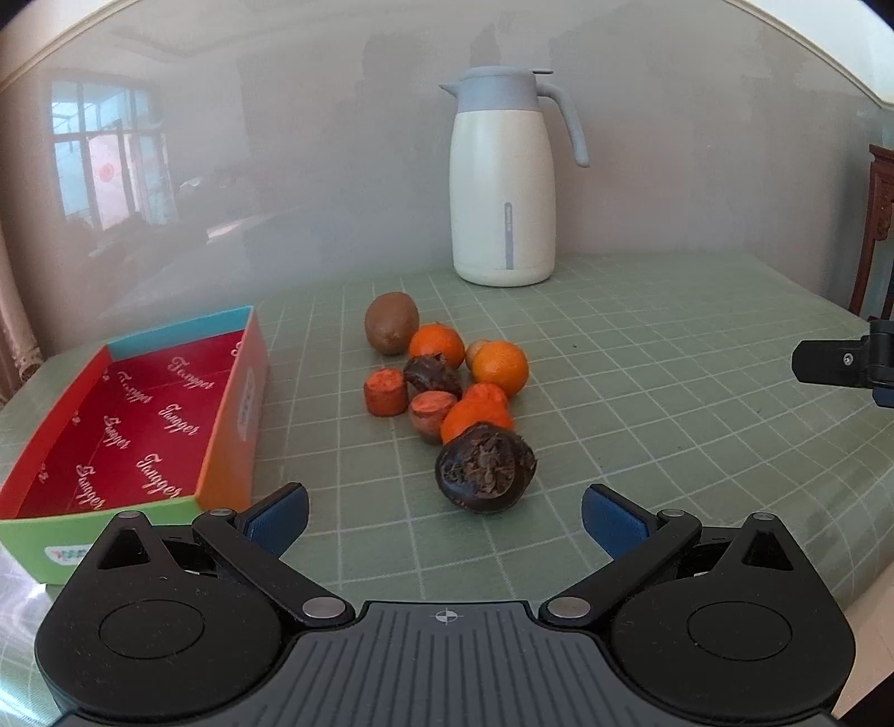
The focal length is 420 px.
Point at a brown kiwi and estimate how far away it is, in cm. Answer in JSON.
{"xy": [391, 323], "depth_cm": 32.5}
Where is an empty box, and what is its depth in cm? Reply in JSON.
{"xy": [132, 414], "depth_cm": 28.8}
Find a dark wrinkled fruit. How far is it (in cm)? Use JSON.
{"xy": [485, 467], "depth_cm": 18.5}
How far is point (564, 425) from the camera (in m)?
0.26
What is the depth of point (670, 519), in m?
0.09
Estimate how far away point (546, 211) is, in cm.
43.2
